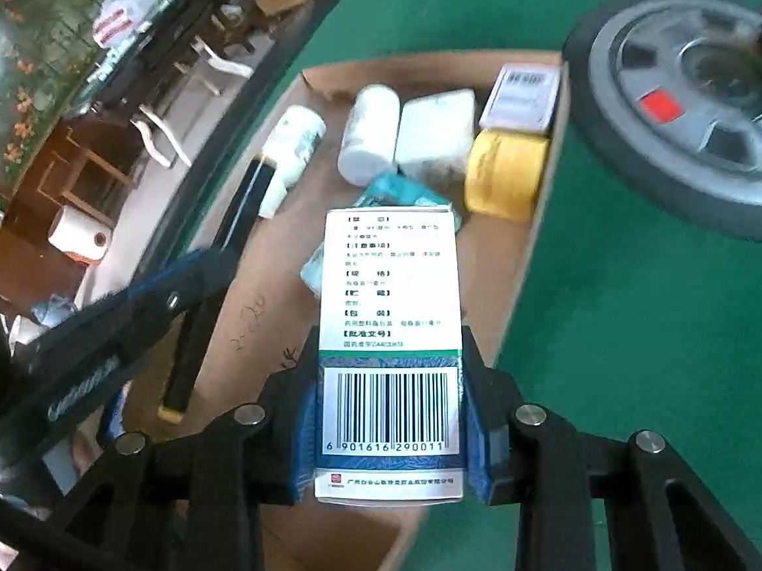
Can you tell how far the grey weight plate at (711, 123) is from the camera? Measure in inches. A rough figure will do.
6
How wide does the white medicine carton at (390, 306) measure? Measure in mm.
33
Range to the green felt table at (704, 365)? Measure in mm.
124
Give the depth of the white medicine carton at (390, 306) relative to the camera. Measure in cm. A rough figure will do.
9
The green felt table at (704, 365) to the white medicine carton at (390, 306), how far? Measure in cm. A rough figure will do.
14
